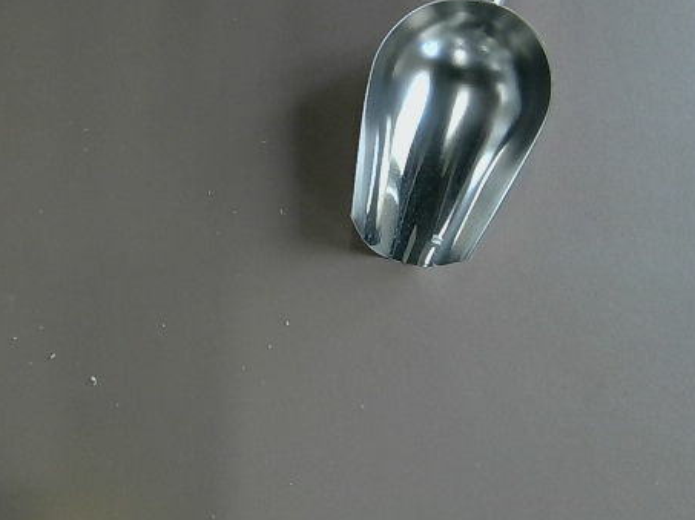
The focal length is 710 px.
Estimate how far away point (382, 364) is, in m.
0.40
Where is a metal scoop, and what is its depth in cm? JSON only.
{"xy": [451, 138], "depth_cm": 39.4}
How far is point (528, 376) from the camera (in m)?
0.39
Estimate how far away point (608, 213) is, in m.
0.41
